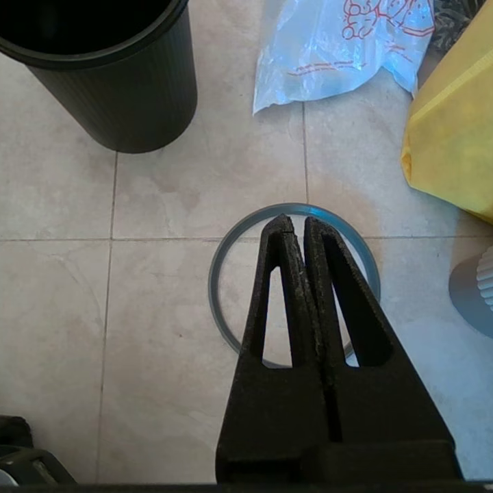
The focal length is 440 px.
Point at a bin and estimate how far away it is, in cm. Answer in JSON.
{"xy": [105, 86], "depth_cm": 49.4}
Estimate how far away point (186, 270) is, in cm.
66.7
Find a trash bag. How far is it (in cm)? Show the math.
Position in the image: (334, 38)
Opposite edges: (259, 56), (423, 56)
Apparent size = 423 - 259 = 164 px
Real size ≈ 25.5 cm
Distance = focal length × real size / apparent size = 440 × 25.5 / 164 = 68.4 cm
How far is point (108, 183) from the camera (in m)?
0.695
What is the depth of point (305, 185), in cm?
70.2
